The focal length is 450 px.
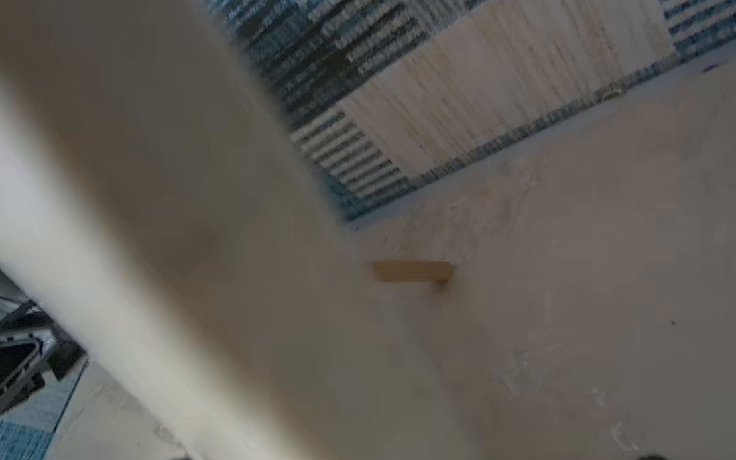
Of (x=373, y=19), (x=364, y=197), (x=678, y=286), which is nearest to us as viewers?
(x=678, y=286)

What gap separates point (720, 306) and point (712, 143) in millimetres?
101

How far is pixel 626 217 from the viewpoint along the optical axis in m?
0.278

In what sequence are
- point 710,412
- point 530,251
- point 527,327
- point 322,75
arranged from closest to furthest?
point 710,412 → point 527,327 → point 530,251 → point 322,75

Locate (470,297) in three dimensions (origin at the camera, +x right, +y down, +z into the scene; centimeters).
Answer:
(8.0, 4.8, 34.0)

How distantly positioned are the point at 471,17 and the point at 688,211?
195 mm

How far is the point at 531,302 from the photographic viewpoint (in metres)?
0.299

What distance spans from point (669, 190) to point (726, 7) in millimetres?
131

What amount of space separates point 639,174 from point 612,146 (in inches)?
1.33

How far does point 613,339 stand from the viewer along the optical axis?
248mm

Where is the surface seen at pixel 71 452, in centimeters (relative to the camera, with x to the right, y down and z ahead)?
(-46.6, 32.9, 77.1)

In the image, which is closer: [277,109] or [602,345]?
[602,345]

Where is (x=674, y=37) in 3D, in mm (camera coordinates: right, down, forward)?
(222, -130, 305)

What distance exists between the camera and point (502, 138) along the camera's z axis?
40.7 cm

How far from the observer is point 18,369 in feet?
1.276

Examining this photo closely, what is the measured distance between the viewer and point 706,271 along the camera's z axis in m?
0.229

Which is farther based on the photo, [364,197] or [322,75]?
[364,197]

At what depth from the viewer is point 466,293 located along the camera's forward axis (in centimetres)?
34.5

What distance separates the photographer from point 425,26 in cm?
34.4

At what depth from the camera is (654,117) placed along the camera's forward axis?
0.297 meters

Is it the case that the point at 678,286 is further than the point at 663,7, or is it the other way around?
the point at 663,7

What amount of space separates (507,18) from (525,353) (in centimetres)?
22.4

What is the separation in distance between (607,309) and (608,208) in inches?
2.71
